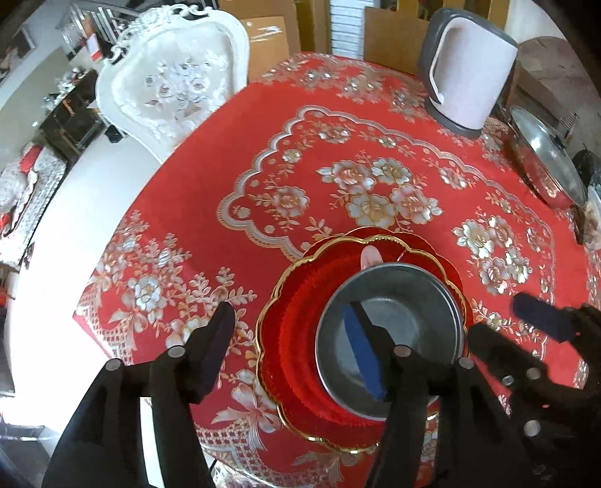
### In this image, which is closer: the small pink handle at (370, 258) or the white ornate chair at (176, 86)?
small pink handle

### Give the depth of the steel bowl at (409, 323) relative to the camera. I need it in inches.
6.2

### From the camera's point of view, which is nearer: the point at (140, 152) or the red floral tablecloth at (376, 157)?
red floral tablecloth at (376, 157)

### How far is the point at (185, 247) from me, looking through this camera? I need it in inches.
11.1

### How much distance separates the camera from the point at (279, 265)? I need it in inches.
10.2

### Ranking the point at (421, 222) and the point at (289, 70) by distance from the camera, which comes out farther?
point at (289, 70)

